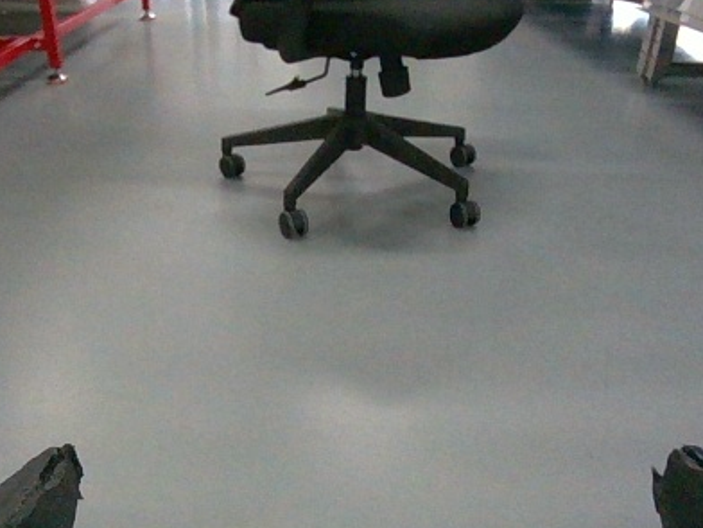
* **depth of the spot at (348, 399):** 3.4ft
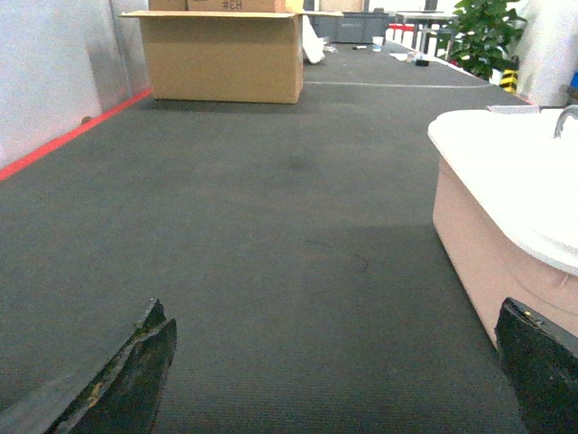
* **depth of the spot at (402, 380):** 1.1ft
